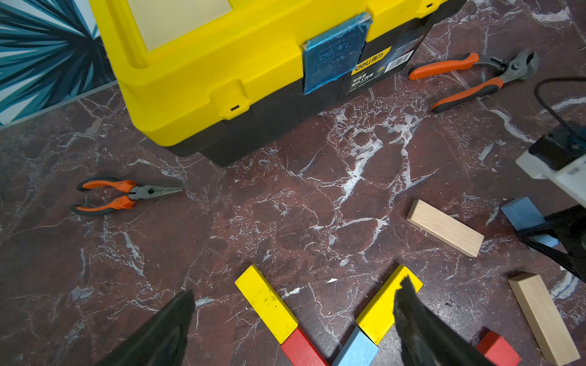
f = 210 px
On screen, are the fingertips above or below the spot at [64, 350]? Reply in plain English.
In the photo, the fingertips are above the spot at [64, 350].

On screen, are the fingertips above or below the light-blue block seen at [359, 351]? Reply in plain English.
In the image, the fingertips are above the light-blue block seen at [359, 351].

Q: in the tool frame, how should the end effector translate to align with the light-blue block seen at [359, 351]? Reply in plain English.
Jog 0.079 meters right and 0.190 meters down.

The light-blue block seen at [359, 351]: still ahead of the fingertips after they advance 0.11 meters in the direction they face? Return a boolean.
False

